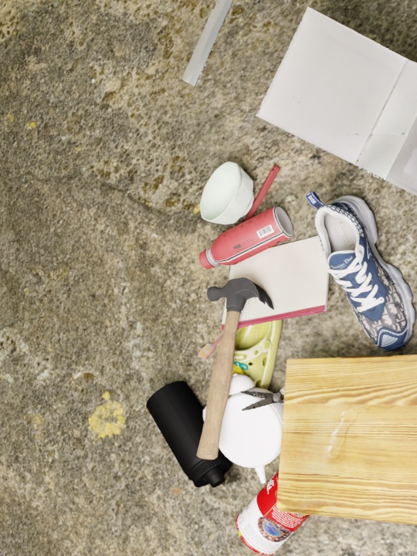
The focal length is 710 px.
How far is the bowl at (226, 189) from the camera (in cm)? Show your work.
Edge pixels: (226, 161), (226, 225)
Real span across the view ≈ 11.5 cm
Span in pixels = 225 − 161 = 64 px
Depth = focal length × real span / span in pixels = 710 × 11.5 / 64 = 127.6 cm
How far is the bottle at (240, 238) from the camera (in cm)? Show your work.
Edge pixels: (199, 261), (290, 219)
Real span across the view ≈ 17.8 cm
Span in pixels = √((290 − 199)² + (261 − 219)²) = 100 px
Depth = focal length × real span / span in pixels = 710 × 17.8 / 100 = 126.4 cm
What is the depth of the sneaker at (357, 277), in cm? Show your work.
Edge pixels: (312, 191), (390, 350)
Real span across the view ≈ 27.5 cm
Span in pixels = √((390 − 312)² + (350 − 191)²) = 177 px
Depth = focal length × real span / span in pixels = 710 × 27.5 / 177 = 110.3 cm
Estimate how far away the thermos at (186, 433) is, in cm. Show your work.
Edge pixels: (163, 386), (219, 485)
Real span across the view ≈ 20.5 cm
Span in pixels = √((219 − 163)² + (485 − 386)²) = 114 px
Depth = focal length × real span / span in pixels = 710 × 20.5 / 114 = 127.7 cm
